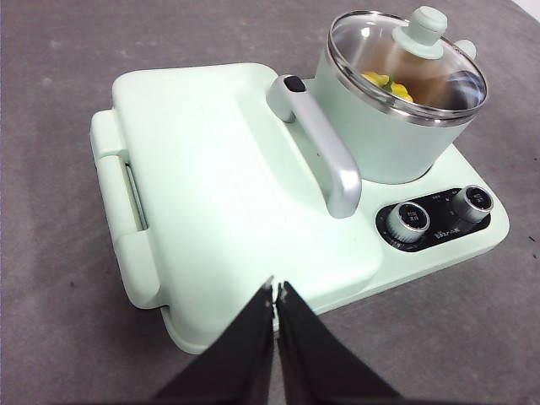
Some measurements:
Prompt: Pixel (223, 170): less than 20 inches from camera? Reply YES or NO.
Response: YES

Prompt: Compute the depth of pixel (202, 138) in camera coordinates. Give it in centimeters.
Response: 32.4

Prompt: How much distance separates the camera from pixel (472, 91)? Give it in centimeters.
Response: 36.0

